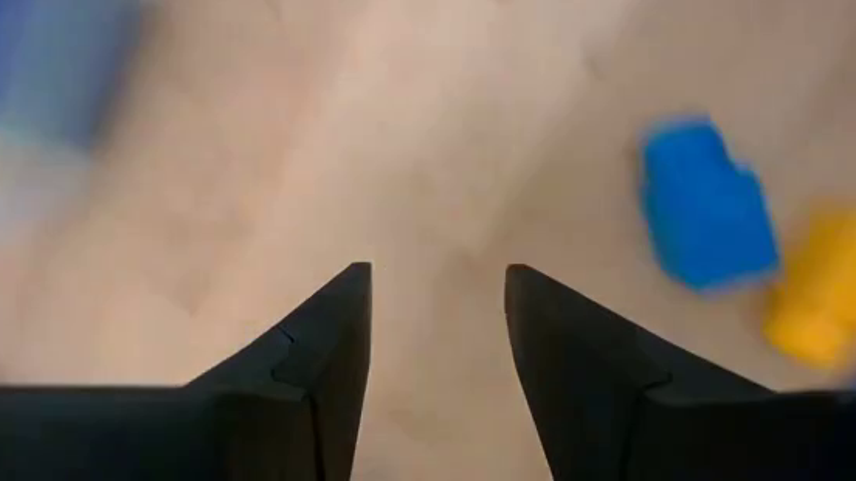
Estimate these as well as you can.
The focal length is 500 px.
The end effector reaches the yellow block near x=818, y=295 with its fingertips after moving 14.1 centimetres to the right, 3.4 centimetres down and 5.9 centimetres forward.
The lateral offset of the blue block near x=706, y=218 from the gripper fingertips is 10.0 centimetres to the right.
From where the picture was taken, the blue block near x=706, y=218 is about 17.5 centimetres away.
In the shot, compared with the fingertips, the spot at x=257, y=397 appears lower.
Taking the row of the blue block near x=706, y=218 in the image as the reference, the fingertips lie below it.
